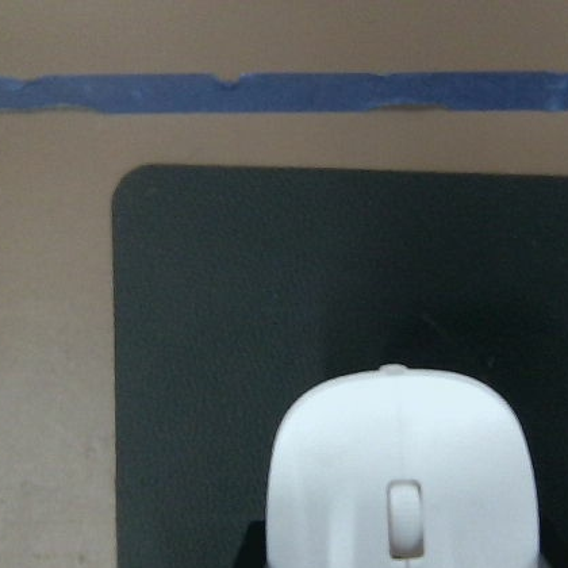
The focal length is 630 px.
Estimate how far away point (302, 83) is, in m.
0.166
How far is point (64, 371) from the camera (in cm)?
17.4
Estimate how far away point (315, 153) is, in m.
0.168
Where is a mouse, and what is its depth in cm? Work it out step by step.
Pixel: (403, 521)
Edge pixels: (267, 507), (536, 507)
Span in pixels = 536 - 267 = 269 px
Real span ~ 5.6 cm
Distance from the camera = focal length * real span / span in pixels = 630 * 5.6 / 269 = 13.1 cm
